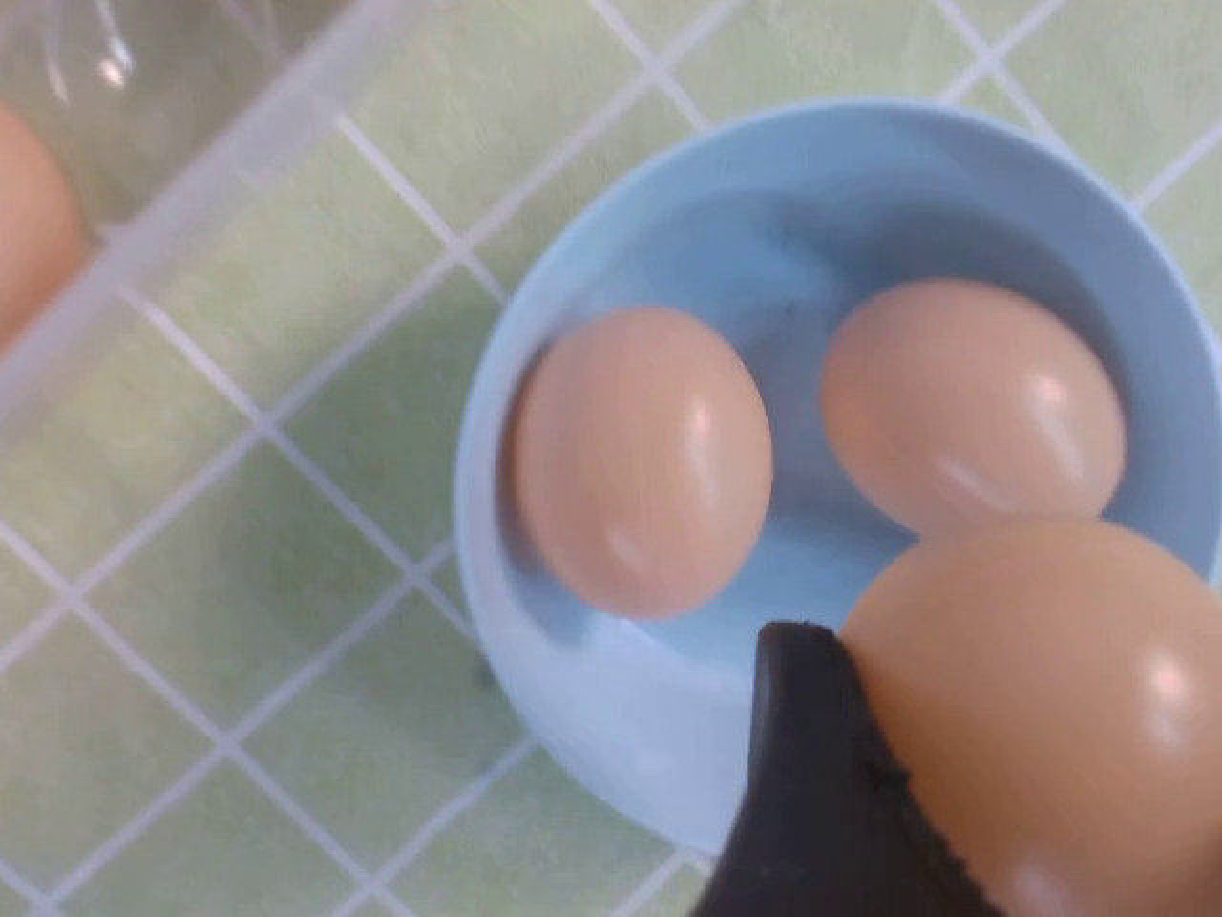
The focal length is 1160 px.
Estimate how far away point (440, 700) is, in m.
0.223
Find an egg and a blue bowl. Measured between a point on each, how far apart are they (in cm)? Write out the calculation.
Egg: at (642, 440), depth ≈ 17.5 cm
Blue bowl: at (804, 209), depth ≈ 20.1 cm
Gap in the image plane ≈ 5.0 cm
Depth gap = 20.1 - 17.5 = 2.6 cm
Distance = √(gap in the image plane² + depth gap²) = √(5.0² + 2.6²) = 5.6 cm
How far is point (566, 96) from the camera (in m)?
0.210
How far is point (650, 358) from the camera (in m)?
0.178
